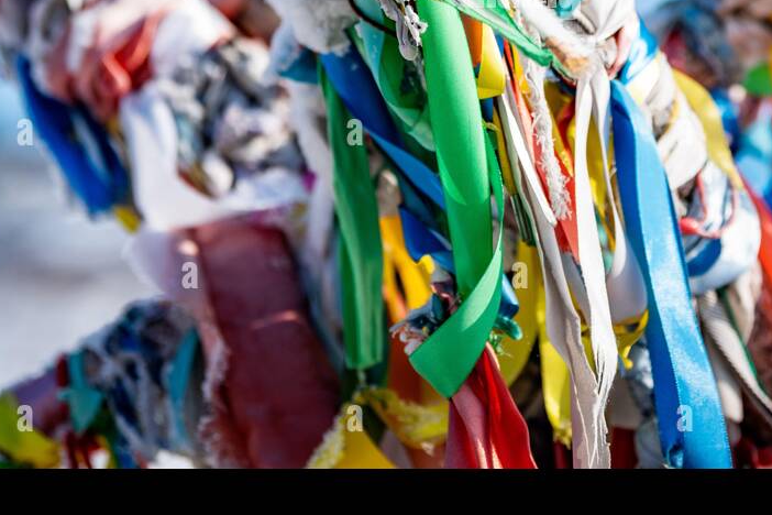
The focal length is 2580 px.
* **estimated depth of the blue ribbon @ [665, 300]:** 113 cm
